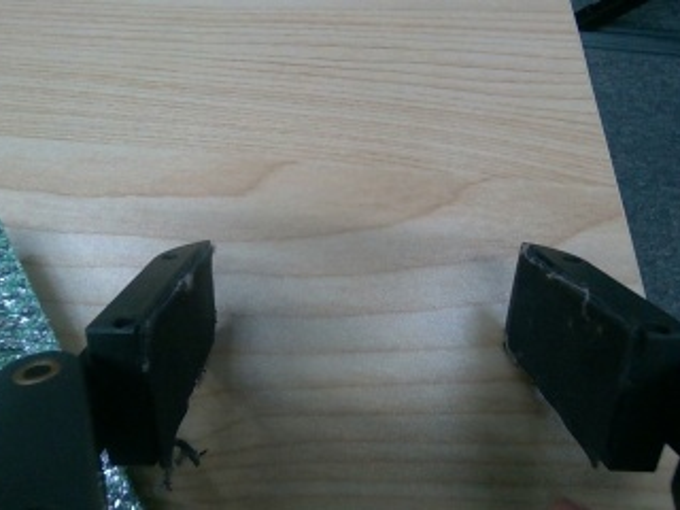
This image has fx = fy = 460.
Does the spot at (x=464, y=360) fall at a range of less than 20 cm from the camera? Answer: Yes.
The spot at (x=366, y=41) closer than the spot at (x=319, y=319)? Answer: No.
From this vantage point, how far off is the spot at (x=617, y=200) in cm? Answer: 12.8 cm.
